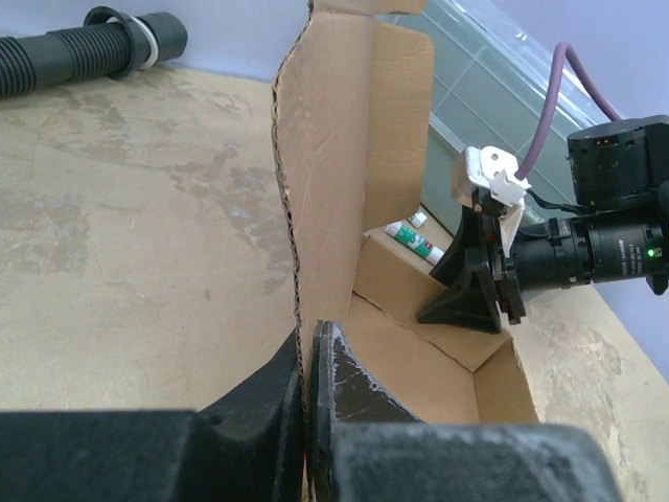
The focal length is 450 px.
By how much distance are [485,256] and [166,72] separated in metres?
0.440

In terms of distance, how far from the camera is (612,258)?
331 millimetres

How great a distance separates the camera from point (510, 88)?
0.500 metres

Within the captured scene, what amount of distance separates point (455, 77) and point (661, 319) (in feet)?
1.707

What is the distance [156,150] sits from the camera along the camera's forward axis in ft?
1.515

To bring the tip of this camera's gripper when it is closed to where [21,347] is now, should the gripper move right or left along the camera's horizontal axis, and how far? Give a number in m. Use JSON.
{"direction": "left", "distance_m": 0.201}

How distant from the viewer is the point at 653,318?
27.76 inches

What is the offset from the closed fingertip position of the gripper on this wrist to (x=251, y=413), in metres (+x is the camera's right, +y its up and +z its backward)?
(-0.010, -0.003, 0.068)

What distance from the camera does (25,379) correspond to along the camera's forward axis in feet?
0.938

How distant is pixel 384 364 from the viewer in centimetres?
41.5

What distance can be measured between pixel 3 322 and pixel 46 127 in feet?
0.667

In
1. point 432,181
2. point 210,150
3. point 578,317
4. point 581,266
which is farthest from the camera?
point 578,317

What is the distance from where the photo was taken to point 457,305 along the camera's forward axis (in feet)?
1.326

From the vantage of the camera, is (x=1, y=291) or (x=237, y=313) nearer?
(x=1, y=291)

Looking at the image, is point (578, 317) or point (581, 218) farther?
point (578, 317)

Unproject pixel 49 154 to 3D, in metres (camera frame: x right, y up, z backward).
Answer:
(-0.252, 0.085, -0.399)

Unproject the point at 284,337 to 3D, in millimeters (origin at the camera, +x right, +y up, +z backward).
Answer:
(-44, -76, -395)

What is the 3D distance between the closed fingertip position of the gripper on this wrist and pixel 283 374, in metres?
0.047

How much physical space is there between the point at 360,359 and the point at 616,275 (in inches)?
8.67

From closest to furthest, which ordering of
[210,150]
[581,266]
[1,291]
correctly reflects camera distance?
[1,291], [581,266], [210,150]

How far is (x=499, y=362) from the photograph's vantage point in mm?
422

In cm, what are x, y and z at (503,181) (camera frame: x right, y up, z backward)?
(11.6, 4.8, -30.7)

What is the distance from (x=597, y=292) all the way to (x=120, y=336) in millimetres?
701

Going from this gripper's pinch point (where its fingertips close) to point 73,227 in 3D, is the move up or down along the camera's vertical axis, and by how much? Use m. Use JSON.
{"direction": "up", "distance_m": 0.045}

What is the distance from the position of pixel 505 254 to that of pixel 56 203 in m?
0.363

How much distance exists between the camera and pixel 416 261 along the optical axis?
0.543 m

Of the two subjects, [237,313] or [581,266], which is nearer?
[581,266]
